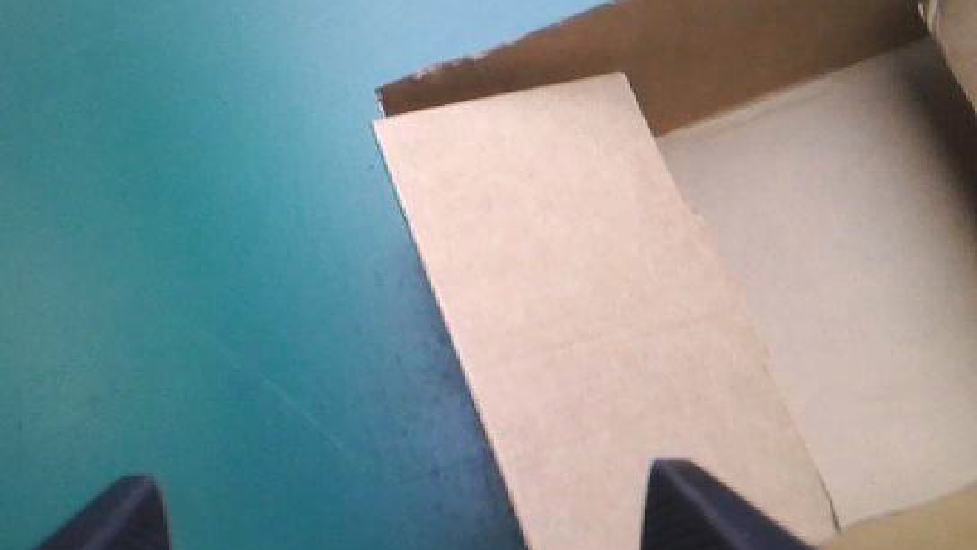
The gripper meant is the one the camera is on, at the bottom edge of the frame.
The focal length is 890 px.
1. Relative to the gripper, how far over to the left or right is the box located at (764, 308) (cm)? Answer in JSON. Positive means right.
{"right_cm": 14.7}
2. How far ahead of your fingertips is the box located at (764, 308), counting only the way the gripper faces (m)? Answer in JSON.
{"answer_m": 0.229}
